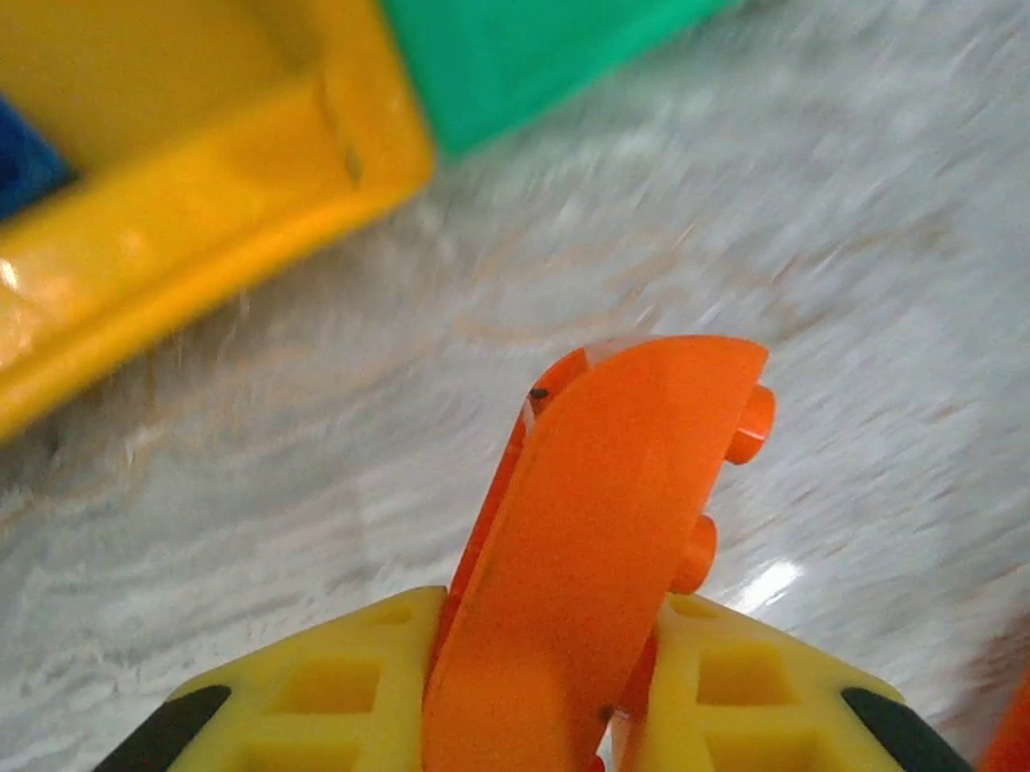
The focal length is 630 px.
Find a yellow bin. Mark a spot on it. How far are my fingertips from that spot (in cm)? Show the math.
Where the fingertips would meet: at (531, 624), depth ≈ 9.3 cm
Yellow bin: at (234, 132), depth ≈ 10.9 cm
Forward = object depth − fingertip depth = 10.9 − 9.3 = 1.6 cm
Right of the fingertips ≈ -5.1 cm
Down from the fingertips ≈ -7.9 cm
Distance = √(forward² + right² + down²) = √(1.6² + (-5.1)² + (-7.9)²) = 9.5 cm
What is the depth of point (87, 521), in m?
0.14
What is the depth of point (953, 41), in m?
0.18
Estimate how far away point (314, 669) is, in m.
0.07
